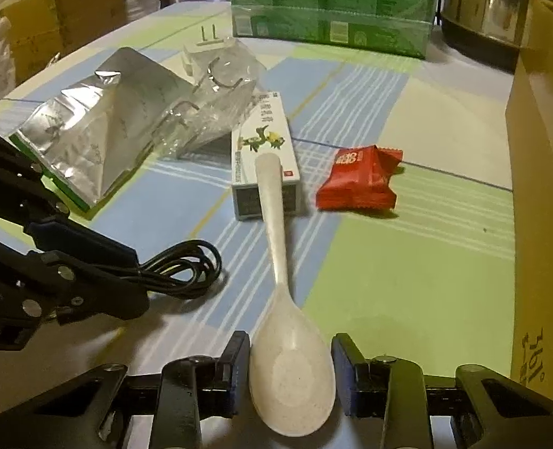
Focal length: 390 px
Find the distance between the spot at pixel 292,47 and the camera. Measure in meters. 0.471 m.
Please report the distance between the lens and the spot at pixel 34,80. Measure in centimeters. 46.8 cm.
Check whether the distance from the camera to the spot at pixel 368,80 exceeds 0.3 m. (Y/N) Y.
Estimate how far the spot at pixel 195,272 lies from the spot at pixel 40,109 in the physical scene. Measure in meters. 0.174 m.
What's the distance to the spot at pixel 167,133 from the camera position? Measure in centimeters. 29.7 cm.
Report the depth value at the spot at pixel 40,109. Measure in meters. 0.240 m.
